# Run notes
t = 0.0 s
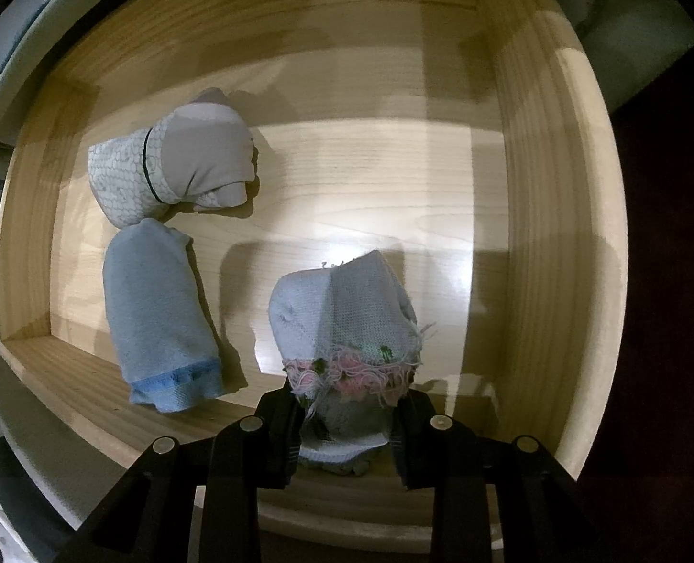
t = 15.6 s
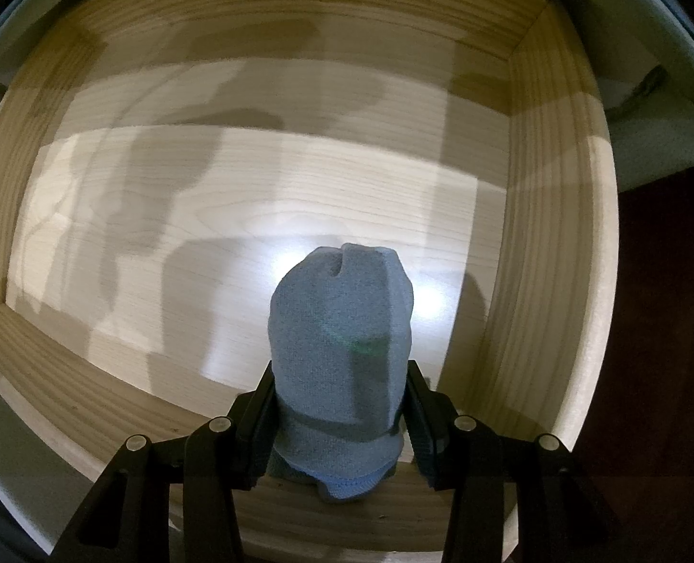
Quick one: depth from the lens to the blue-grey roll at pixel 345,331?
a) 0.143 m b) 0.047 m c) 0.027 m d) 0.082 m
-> d
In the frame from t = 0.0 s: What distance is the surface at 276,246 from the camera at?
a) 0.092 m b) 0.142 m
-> b
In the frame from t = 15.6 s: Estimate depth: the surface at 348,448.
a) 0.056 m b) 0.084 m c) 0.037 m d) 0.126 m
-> b
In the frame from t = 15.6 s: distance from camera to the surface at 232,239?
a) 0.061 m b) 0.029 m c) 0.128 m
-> c
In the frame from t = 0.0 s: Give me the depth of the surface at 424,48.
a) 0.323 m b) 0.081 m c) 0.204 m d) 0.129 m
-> d
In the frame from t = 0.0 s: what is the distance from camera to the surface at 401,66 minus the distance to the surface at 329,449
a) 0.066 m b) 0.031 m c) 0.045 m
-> c
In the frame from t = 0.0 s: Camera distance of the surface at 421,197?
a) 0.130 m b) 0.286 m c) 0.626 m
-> a
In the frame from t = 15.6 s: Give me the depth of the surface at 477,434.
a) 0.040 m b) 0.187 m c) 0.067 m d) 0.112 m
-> c
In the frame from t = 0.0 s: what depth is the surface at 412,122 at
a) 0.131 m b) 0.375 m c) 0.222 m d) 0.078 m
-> a
